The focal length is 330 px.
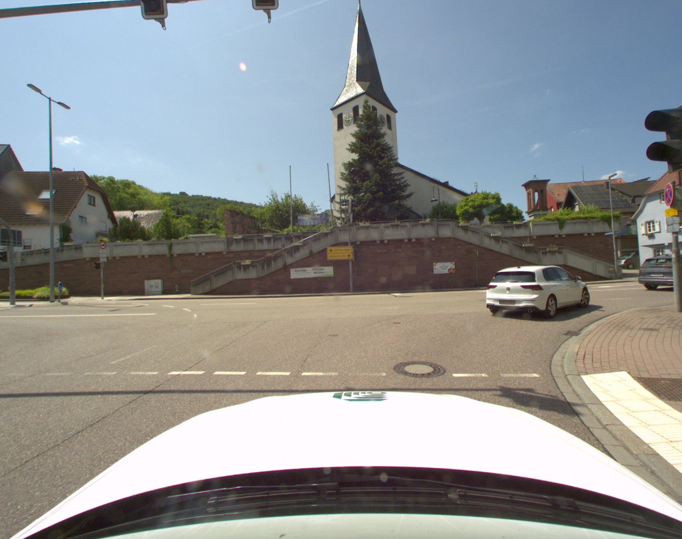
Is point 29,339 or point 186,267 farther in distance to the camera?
point 186,267

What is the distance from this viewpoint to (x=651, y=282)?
14.0 m

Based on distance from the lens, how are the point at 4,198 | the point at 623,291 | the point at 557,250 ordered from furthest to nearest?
the point at 4,198 > the point at 557,250 > the point at 623,291

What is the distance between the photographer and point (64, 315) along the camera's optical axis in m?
14.4

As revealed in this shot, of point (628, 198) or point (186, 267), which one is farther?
point (628, 198)

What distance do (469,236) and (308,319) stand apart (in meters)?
19.7

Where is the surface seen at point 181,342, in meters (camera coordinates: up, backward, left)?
(-1.61, -7.56, 3.56)

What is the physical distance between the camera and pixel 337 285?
86.6ft

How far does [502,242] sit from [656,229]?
19.7 meters

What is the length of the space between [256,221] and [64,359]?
35105 mm

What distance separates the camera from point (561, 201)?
47.9 metres

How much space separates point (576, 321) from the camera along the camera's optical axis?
8145 mm

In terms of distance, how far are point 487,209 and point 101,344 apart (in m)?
32.0

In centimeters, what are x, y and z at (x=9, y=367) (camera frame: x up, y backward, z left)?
(-166, -592, 566)

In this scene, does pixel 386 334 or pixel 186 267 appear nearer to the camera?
pixel 386 334

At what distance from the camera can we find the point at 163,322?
1123 centimetres

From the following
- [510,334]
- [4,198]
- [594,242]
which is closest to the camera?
[510,334]

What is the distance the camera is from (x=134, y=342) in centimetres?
775

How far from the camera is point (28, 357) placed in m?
6.53

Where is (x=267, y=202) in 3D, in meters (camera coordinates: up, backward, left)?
(9.60, -47.78, 10.49)

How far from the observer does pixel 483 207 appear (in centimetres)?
3055

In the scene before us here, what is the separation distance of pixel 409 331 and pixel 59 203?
43.2 meters

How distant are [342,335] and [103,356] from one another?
4714mm
